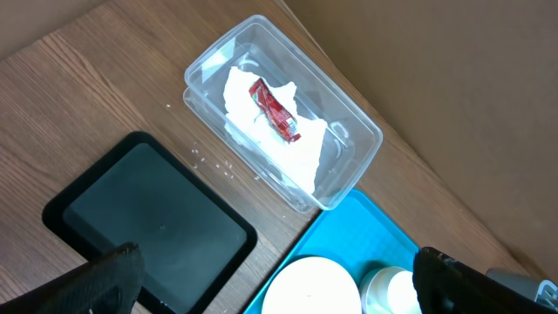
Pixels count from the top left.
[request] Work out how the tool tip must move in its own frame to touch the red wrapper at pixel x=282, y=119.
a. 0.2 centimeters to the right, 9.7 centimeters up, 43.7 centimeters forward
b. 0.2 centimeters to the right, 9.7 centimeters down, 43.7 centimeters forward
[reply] b. 0.2 centimeters to the right, 9.7 centimeters down, 43.7 centimeters forward
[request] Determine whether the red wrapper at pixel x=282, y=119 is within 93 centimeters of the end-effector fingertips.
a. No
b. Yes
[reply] b. Yes
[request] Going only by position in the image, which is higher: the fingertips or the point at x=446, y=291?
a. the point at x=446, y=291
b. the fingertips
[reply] b. the fingertips
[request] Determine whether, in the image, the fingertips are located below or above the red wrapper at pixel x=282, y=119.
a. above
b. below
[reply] b. below
